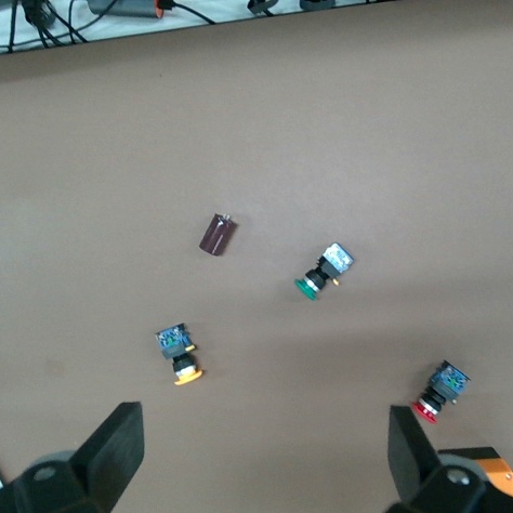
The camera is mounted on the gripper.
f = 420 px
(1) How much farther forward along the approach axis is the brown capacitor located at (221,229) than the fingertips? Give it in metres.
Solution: In the gripper's forward direction, the gap from the tips to the brown capacitor located at (221,229) measures 0.401 m.
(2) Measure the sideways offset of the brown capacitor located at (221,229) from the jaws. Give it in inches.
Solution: The side offset from the fingertips to the brown capacitor located at (221,229) works out to 3.4 in to the left.
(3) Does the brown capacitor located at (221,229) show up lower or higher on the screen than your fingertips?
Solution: In the picture, the brown capacitor located at (221,229) appears higher than the fingertips.
